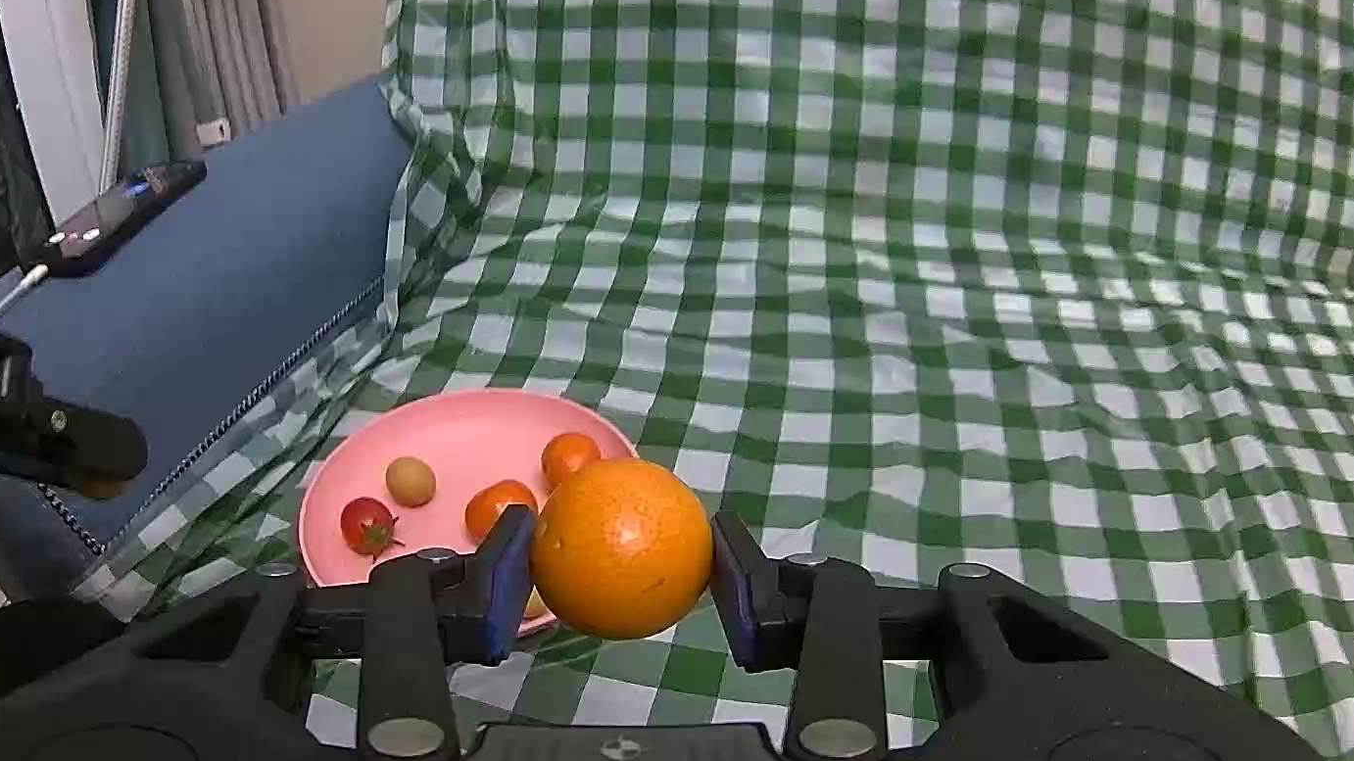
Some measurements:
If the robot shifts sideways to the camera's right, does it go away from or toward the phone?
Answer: away from
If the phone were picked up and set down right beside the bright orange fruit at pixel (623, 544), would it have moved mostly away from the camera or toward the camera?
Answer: toward the camera
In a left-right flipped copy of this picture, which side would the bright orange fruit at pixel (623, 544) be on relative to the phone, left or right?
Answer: left
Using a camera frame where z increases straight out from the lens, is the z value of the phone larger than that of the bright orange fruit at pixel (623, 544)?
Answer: yes
